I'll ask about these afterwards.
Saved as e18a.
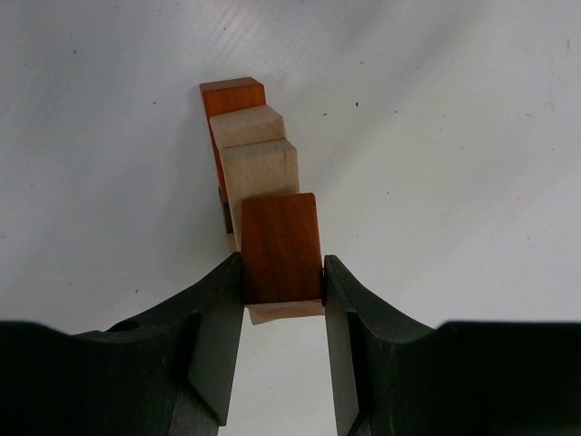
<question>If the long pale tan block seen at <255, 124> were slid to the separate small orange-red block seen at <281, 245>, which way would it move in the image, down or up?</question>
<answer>Down.</answer>
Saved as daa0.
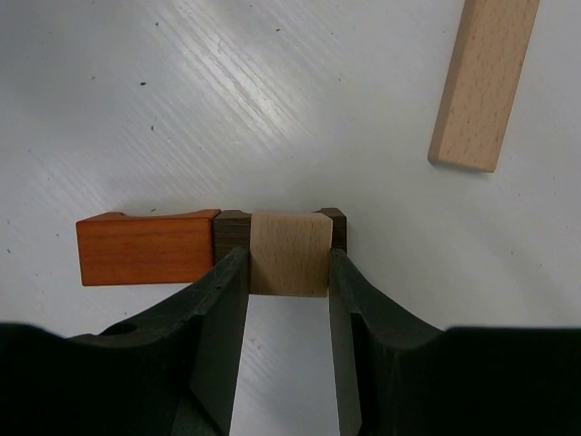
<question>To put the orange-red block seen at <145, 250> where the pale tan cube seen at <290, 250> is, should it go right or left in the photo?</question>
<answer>Right.</answer>
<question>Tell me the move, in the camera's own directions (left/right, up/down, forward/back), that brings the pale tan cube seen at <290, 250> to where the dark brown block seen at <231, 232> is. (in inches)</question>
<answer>Left by 1.1 in, up by 0.2 in, forward by 1.2 in.</answer>
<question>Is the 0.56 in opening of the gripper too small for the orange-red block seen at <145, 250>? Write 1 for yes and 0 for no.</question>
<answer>1</answer>
